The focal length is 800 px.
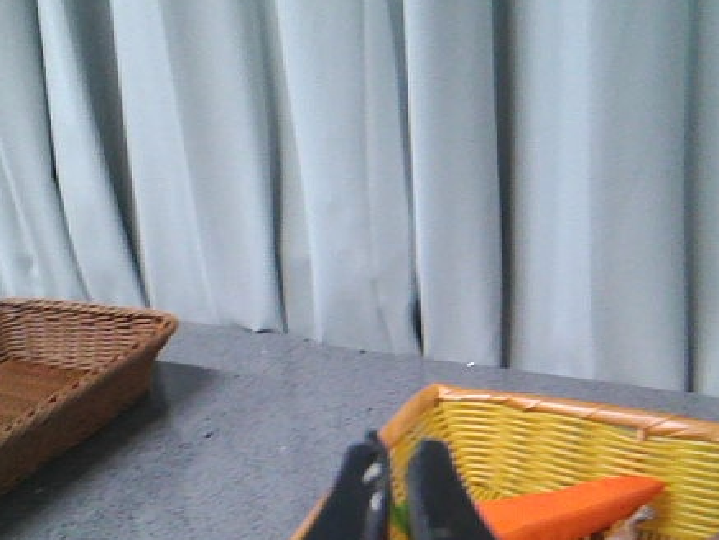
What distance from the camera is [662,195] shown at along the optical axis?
0.63m

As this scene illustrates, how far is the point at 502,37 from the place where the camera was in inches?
26.16

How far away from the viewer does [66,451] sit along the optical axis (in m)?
0.66

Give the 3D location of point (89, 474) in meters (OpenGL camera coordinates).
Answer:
(-0.206, -0.157, -0.626)

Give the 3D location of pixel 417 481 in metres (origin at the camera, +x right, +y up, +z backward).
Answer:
(0.007, -0.025, -0.097)

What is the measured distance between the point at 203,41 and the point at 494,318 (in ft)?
1.23

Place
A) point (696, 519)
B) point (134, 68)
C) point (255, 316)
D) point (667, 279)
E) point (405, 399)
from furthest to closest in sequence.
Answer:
point (255, 316)
point (134, 68)
point (405, 399)
point (667, 279)
point (696, 519)

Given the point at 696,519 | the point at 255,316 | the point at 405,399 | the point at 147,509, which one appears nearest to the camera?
the point at 696,519

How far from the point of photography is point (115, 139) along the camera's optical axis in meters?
0.87

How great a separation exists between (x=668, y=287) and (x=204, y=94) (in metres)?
0.46

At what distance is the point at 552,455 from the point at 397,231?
0.888ft

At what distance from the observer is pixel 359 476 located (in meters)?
0.10

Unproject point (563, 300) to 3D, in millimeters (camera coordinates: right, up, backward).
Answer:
(179, -27, -701)

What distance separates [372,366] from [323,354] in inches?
2.29

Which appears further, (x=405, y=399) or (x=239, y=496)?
(x=405, y=399)

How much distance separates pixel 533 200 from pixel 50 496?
1.475ft

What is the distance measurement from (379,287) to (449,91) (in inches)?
7.73

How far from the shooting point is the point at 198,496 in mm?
590

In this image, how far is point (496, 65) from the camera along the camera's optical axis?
2.217 feet

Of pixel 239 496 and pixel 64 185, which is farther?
pixel 64 185

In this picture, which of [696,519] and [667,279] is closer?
[696,519]

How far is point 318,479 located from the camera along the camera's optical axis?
598 millimetres

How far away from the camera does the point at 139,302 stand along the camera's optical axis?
0.93 m
